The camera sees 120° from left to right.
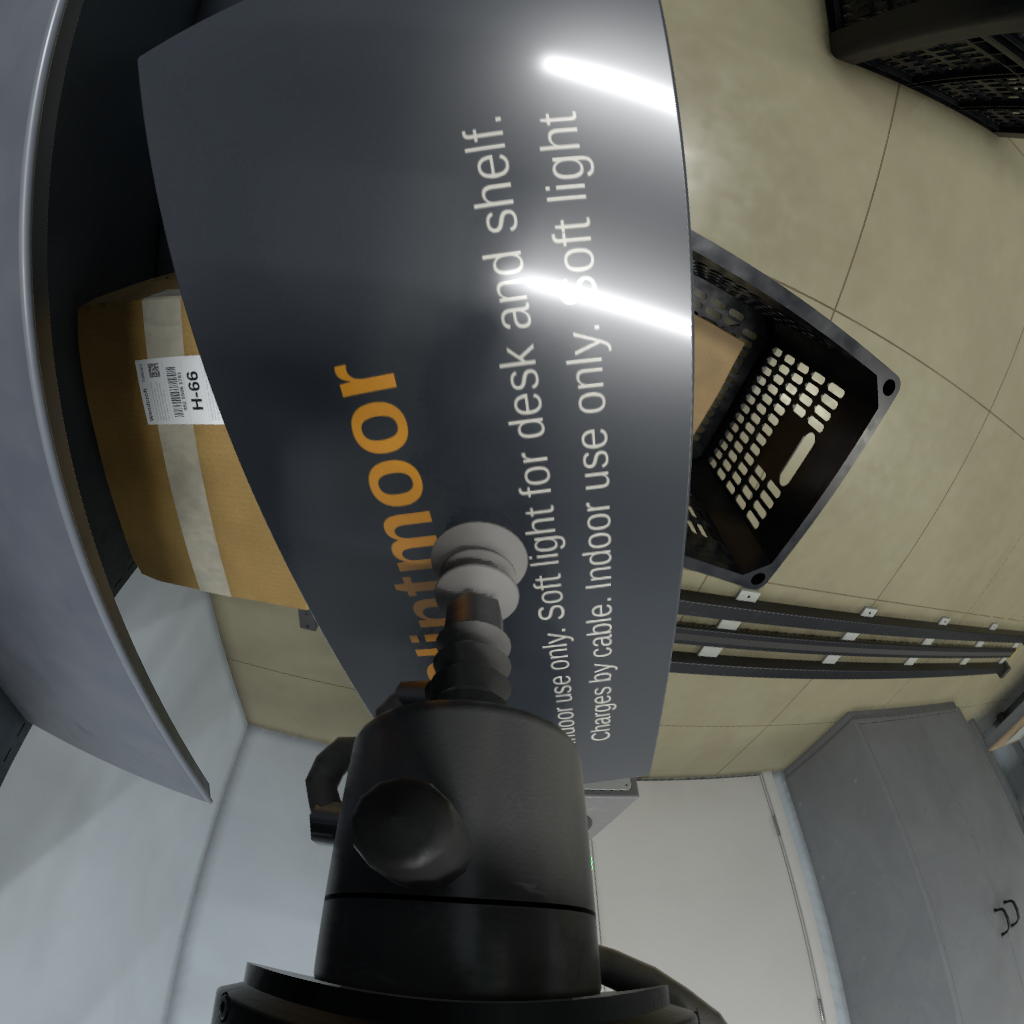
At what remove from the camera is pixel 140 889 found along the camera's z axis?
60.6cm

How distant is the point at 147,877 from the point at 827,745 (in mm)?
2177

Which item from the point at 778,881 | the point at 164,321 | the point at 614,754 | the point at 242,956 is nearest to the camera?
the point at 614,754

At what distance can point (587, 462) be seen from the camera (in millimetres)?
109

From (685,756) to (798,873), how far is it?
71.2 cm

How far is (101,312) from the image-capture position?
0.330m

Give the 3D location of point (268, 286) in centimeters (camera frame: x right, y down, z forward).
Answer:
(-5.0, -4.6, 8.5)

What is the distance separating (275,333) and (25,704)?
58.5cm

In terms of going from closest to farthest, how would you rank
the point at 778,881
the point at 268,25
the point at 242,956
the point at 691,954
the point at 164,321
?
the point at 268,25 < the point at 164,321 < the point at 242,956 < the point at 691,954 < the point at 778,881

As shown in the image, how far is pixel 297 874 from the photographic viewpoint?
40.31 inches

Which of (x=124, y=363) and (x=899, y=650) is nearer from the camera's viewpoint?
(x=124, y=363)

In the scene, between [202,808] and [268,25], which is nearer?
[268,25]

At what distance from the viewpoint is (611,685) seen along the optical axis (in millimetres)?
156

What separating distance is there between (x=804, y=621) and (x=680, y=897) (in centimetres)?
100.6

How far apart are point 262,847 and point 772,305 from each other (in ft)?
5.524

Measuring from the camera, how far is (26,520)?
178 mm

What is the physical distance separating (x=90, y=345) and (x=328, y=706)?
1.194m

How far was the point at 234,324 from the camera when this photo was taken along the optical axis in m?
0.089

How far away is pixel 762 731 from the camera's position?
56.06 inches

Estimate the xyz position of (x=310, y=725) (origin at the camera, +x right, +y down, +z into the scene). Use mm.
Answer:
(-634, 672, 1349)

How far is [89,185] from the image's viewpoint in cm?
30.7

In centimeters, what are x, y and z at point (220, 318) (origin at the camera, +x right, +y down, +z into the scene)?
(-6.3, -4.2, 8.8)

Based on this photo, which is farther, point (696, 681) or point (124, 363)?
point (696, 681)
